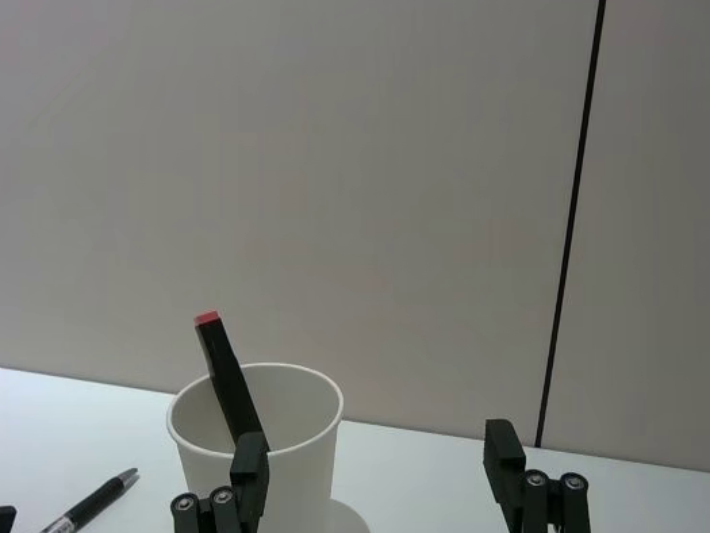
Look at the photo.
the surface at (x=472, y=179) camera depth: 14 inches
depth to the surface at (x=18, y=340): 20 inches
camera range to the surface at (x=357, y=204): 15 inches
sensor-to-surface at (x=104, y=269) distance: 18 inches
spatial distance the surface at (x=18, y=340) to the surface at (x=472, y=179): 18 inches
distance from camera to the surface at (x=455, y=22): 13 inches
